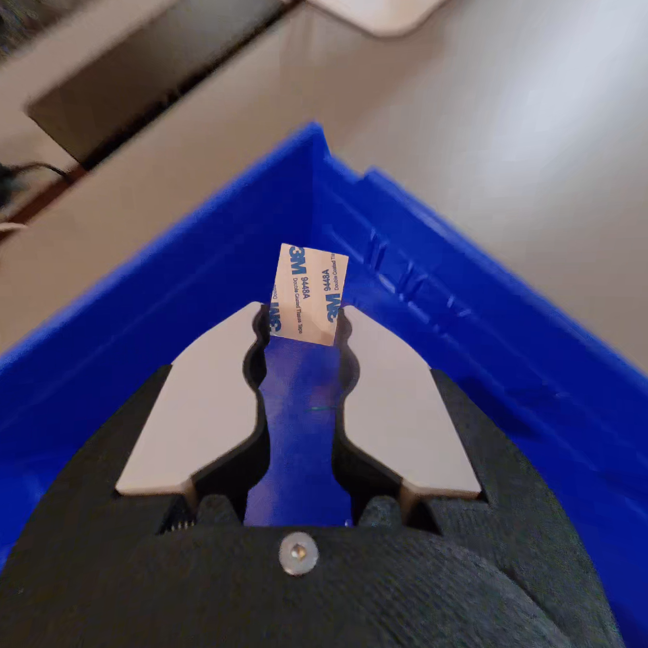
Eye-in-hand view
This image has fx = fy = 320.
please estimate depth for the surface at (11, 514) -> 12.5 centimeters
How far into the scene is the surface at (504, 114), counting from the camera? -> 27.6 centimeters
please estimate depth for the surface at (92, 626) -> 4.0 centimeters
